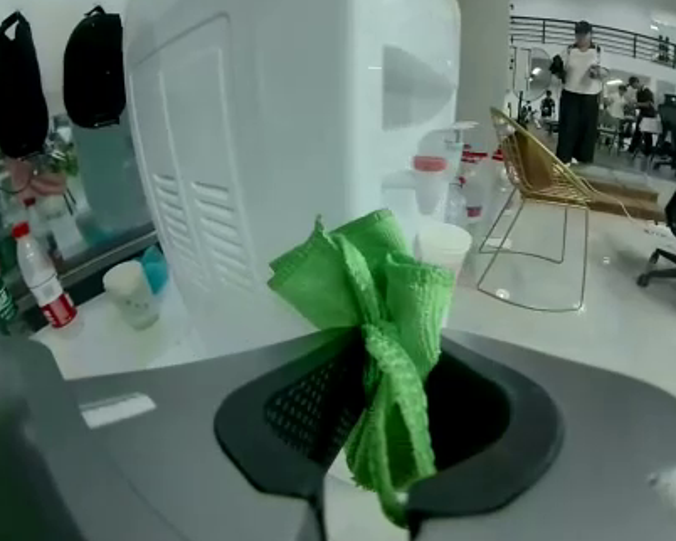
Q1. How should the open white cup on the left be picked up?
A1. Grip it gently around the sides and keep it upright so it doesn't get crushed or spill.

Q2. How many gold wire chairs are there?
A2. One

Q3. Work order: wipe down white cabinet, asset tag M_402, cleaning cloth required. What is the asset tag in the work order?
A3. M_402

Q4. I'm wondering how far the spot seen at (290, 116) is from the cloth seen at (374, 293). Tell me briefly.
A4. Close to 85 millimeters.

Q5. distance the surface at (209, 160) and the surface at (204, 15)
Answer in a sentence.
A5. They're about 85 millimeters apart.

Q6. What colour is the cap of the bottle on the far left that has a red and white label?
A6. Red

